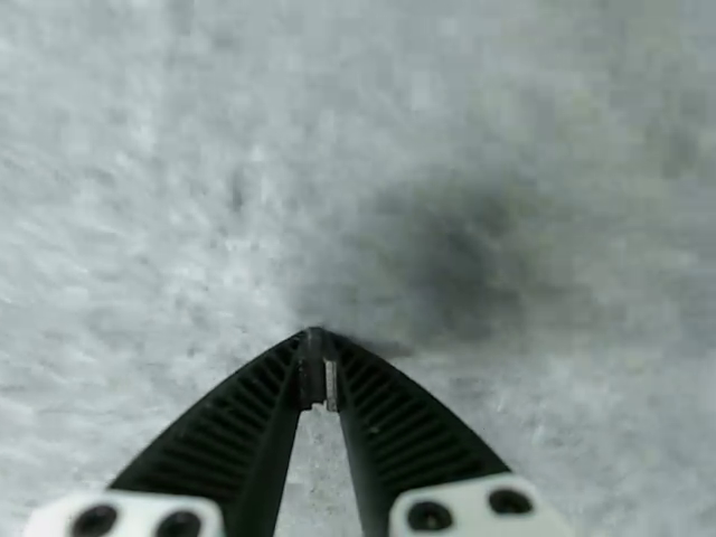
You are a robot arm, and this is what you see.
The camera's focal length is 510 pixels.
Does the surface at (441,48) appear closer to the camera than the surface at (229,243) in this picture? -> yes
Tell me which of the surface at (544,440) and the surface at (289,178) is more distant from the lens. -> the surface at (544,440)
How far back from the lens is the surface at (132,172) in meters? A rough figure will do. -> 0.11 m
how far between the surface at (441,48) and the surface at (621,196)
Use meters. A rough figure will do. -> 0.05 m
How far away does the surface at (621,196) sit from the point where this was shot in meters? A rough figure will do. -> 0.11 m
